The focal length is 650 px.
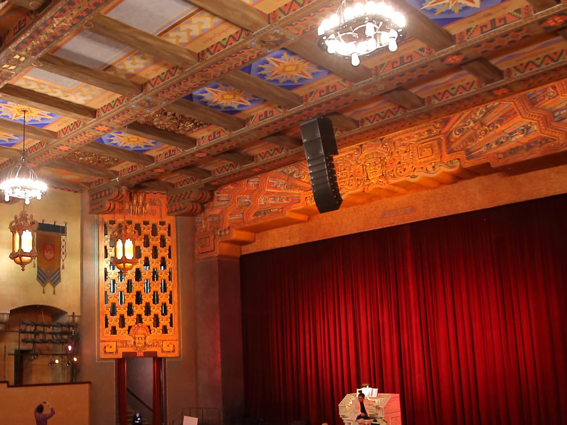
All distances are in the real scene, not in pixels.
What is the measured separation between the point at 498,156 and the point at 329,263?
16.6 ft

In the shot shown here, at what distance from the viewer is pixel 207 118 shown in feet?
38.3

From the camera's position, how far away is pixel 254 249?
53.5ft

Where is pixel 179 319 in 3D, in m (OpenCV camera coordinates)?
(-2.51, 2.54, 15.19)

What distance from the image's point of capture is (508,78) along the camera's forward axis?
1077 centimetres

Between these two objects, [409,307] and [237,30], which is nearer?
[237,30]

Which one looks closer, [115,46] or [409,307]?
[115,46]

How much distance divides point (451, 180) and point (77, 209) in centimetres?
832

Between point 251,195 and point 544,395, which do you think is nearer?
point 544,395

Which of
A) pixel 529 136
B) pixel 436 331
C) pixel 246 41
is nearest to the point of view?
pixel 246 41

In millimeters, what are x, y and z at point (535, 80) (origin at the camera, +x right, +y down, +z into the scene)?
(3739, -1974, 10952)

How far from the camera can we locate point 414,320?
1404cm

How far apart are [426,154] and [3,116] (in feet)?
25.3

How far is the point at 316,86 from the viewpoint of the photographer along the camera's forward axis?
438 inches

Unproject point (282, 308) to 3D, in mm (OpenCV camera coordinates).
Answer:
(-93, 2374, 15991)

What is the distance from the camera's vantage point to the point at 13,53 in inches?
339

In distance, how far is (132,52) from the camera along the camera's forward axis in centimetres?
946

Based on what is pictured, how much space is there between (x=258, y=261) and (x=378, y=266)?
10.8 ft

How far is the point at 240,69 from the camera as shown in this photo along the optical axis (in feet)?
33.5

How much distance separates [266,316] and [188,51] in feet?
27.7

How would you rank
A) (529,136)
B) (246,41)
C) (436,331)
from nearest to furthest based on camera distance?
(246,41)
(529,136)
(436,331)

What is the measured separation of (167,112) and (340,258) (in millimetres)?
5706

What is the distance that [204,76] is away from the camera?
980 centimetres
